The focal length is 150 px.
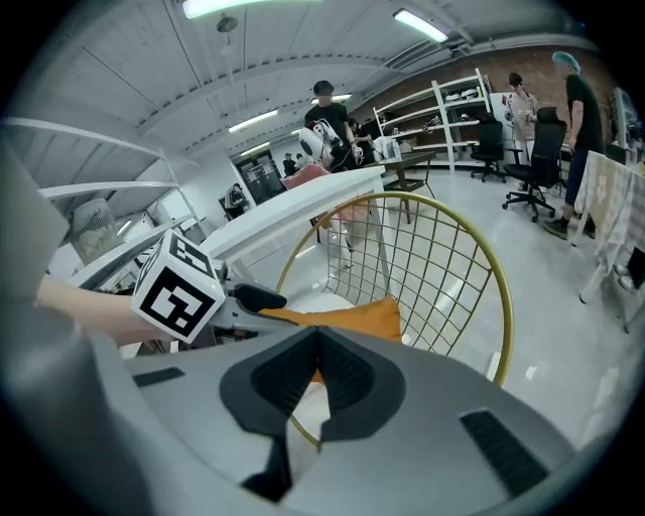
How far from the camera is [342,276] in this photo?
1219mm

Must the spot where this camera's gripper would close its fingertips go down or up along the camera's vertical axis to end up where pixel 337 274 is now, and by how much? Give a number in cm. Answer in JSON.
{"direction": "down", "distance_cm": 12.7}

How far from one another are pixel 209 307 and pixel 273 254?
207.5 centimetres

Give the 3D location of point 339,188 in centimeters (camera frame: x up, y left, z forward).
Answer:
(20.3, -5.4, 45.7)

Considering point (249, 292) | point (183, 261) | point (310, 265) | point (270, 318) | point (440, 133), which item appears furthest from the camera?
point (440, 133)

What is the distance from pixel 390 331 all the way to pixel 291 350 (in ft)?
0.81

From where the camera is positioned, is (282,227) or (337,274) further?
(337,274)

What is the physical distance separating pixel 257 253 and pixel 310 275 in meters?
1.37

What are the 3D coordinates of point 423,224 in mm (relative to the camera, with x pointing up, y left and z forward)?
(305, -1070, 1409)

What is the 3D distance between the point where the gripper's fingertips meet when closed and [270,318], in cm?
9.7

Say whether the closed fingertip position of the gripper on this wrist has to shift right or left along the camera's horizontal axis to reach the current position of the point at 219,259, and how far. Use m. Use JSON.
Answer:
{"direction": "left", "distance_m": 0.295}

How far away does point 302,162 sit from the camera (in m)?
4.19

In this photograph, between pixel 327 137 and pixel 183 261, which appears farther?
pixel 327 137

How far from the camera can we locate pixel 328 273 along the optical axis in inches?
52.49

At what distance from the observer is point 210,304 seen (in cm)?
11.0

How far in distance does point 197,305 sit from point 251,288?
0.386 ft

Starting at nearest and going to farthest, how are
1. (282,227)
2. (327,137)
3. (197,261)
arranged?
(197,261) → (282,227) → (327,137)

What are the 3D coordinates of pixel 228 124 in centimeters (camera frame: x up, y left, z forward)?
(328.7, 238.7, 280.4)

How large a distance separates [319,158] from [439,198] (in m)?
1.70

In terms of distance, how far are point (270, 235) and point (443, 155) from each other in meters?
4.47

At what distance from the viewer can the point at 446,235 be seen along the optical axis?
3.866ft

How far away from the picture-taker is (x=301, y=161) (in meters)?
4.18

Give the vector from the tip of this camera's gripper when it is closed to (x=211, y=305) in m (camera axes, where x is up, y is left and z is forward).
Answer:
(0.008, 0.088, 0.004)

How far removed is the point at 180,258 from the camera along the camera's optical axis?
102 millimetres

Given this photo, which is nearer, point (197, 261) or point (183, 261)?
point (183, 261)

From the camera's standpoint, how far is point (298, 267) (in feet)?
5.22

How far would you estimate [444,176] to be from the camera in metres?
2.30
